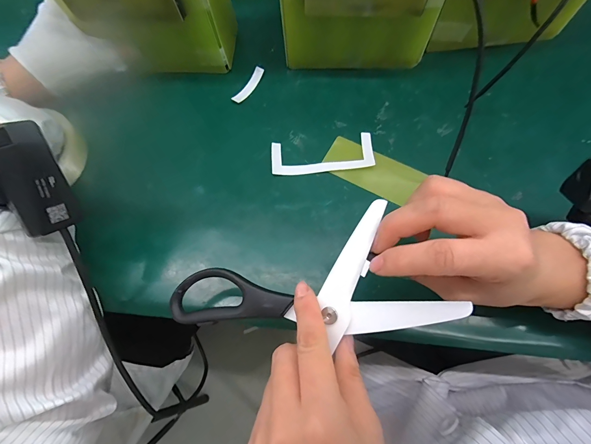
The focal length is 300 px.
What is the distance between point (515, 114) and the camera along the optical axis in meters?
0.295

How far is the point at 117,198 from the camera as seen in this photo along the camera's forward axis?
0.290m

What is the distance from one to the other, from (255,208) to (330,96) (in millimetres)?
142

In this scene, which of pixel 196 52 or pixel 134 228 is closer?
pixel 134 228

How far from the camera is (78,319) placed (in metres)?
0.236

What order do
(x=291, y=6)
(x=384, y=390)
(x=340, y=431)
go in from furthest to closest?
(x=384, y=390), (x=291, y=6), (x=340, y=431)

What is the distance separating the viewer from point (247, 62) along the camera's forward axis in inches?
13.46

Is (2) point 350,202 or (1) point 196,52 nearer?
(2) point 350,202

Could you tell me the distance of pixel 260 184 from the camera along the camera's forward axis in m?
0.288

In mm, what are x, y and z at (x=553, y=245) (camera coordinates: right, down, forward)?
(166, 15, 195)

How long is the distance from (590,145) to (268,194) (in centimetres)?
30.6

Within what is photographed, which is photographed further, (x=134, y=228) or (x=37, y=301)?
(x=134, y=228)

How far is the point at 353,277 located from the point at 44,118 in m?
0.288

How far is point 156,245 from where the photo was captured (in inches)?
10.82

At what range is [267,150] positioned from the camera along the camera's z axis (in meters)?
0.297

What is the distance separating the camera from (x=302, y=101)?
12.53 inches

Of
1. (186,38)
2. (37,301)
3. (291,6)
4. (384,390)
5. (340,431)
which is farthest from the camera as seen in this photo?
(384,390)

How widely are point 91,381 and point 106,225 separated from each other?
5.09 inches

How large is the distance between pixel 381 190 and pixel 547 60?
23.2 cm

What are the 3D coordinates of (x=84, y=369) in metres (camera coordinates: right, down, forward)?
(-0.171, 0.119, 0.245)

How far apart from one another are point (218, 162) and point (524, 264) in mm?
252

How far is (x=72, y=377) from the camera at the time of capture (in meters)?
0.235

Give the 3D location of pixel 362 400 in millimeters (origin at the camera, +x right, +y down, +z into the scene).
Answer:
(36, 97, 165)
